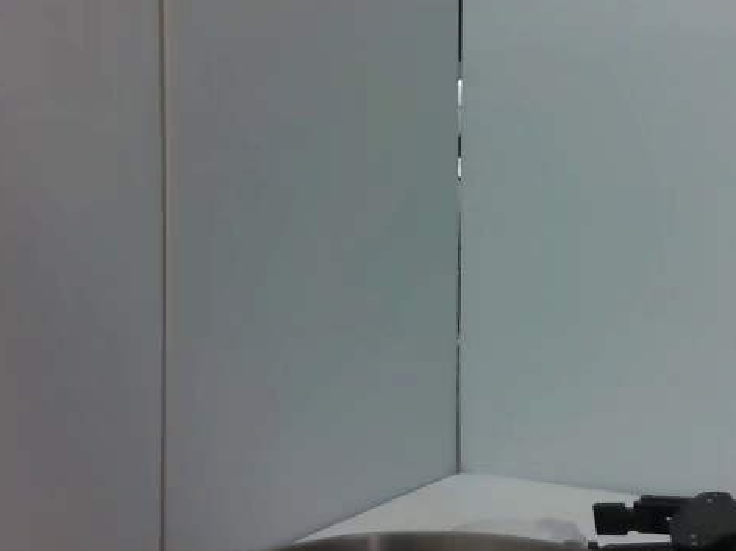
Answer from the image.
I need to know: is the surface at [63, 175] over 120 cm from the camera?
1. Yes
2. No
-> 2
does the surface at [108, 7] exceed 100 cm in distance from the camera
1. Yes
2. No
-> 2
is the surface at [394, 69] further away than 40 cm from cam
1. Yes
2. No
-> 1
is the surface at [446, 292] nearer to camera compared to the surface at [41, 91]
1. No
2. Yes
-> 1
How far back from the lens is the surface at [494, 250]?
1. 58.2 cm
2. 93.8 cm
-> 2
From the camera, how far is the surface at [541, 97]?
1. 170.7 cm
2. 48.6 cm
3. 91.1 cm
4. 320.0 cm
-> 3
